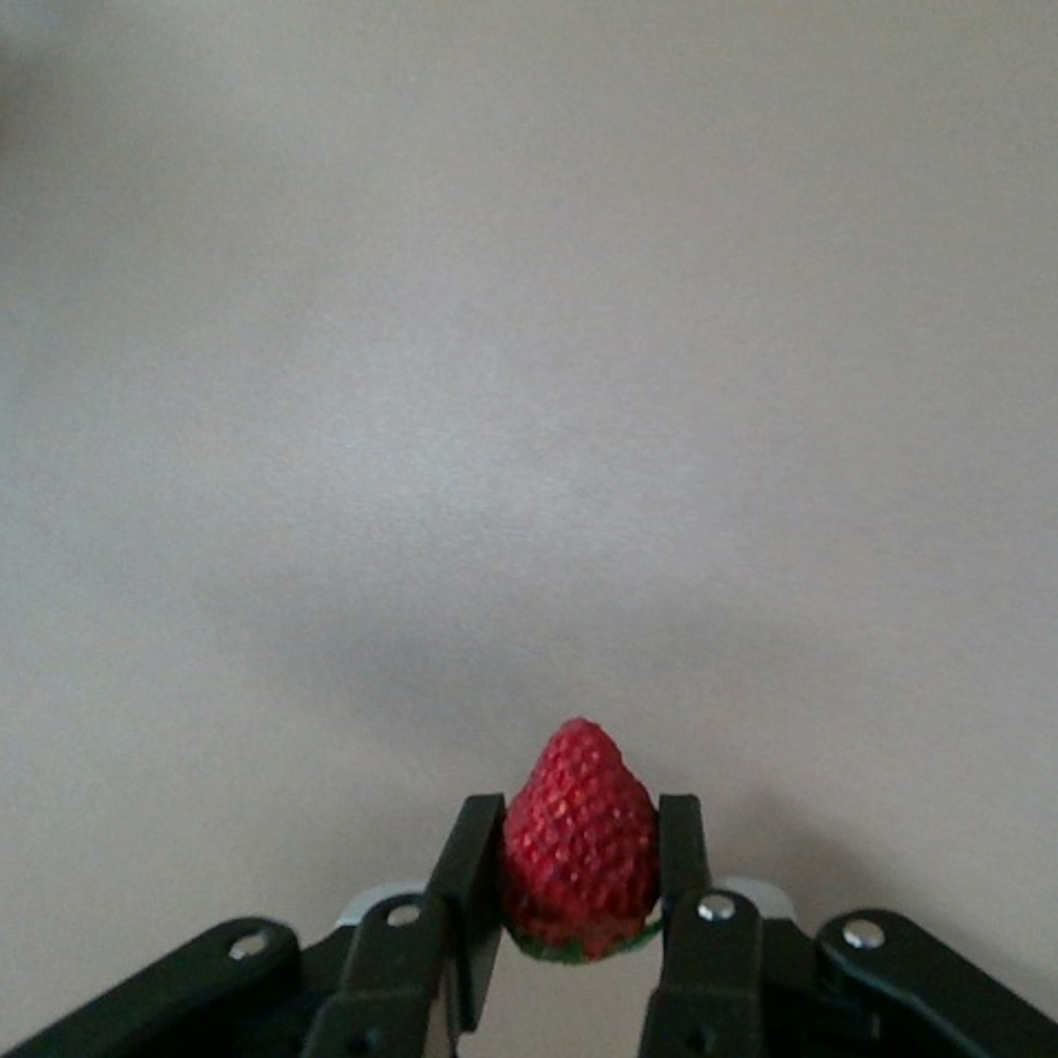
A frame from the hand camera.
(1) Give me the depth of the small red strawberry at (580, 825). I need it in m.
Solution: 0.14 m
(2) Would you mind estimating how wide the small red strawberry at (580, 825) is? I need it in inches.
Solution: 1 in
